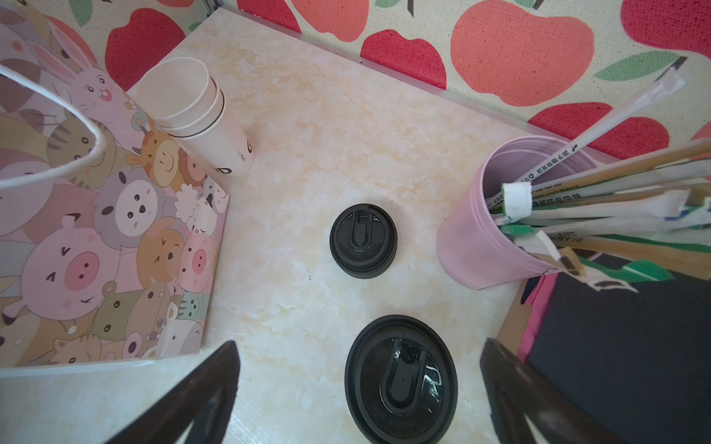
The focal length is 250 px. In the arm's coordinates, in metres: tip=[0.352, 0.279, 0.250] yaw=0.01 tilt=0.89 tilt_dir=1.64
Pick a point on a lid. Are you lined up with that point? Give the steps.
Lid: at (400, 380)
Going straight down, the gripper lands at: (366, 339)
Offset right in the picture ≈ 0.025 m
Offset up in the picture ≈ -0.026 m
Picture right, in the arm's axes = (cos(yaw), sin(yaw)) = (cos(0.01), sin(0.01)) = (1.000, 0.010)
Picture up, in the arm's axes = (-sin(yaw), cos(yaw)) = (-0.010, 1.000)
Move = offset right * picture right + offset up * picture up = 0.025 * (1.000, 0.010) + (-0.026) * (-0.010, 1.000) = (0.025, -0.026) m
Target = tip + move = (0.352, 0.279) + (0.025, -0.026) = (0.377, 0.253) m
Length of the move = sqrt(0.025^2 + (-0.026)^2) = 0.036 m
Lined up (within 0.02 m)? 0.036 >= 0.02, so no
